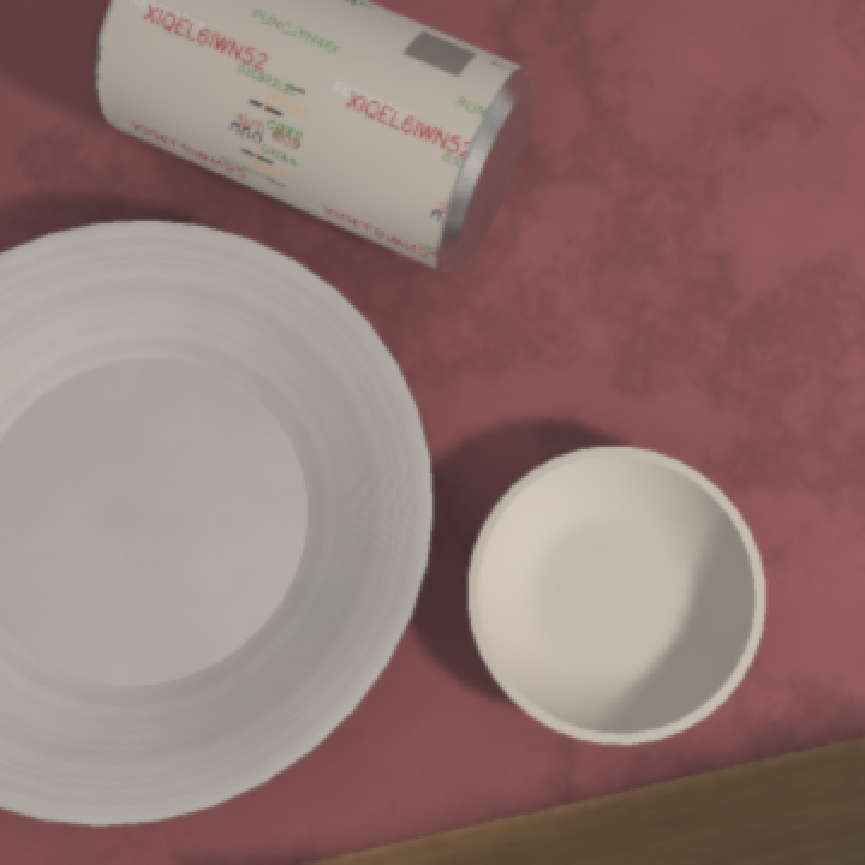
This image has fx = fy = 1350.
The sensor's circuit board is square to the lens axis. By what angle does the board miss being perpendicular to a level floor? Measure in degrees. 76
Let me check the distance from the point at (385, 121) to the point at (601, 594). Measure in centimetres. 15.4
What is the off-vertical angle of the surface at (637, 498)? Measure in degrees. 50
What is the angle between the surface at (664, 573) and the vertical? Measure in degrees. 90
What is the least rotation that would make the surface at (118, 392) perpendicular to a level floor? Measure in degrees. 90
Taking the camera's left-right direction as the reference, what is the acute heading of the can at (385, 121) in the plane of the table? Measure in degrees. 25
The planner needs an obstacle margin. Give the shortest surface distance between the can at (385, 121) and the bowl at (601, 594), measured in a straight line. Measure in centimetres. 6.7
